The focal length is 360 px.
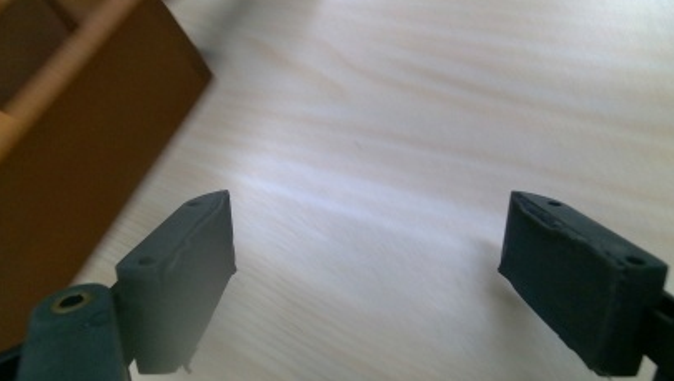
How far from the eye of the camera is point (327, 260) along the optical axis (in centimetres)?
12.4

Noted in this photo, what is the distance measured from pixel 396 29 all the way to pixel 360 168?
7.1cm

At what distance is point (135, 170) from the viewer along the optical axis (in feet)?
0.492

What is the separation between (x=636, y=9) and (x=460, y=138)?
91 mm

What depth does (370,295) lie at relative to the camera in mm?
117

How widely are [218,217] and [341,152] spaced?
2.56 inches

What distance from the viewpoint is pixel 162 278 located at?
0.063 m

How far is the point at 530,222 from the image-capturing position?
0.075 metres

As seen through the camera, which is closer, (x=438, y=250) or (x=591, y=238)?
(x=591, y=238)

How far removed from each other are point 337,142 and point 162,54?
7.9 centimetres

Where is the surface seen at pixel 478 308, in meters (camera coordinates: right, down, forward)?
(0.043, 0.036, 0.109)

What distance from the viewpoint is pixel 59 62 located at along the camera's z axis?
0.115 metres

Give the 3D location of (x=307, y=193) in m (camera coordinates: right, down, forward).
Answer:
(-0.011, 0.001, 0.136)

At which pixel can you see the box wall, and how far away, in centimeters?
(75, 145), 12.5 centimeters

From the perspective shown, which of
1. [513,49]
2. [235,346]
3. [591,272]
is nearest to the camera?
[591,272]

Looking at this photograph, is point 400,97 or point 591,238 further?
point 400,97

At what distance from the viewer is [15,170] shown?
0.112m

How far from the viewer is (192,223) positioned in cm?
7.8
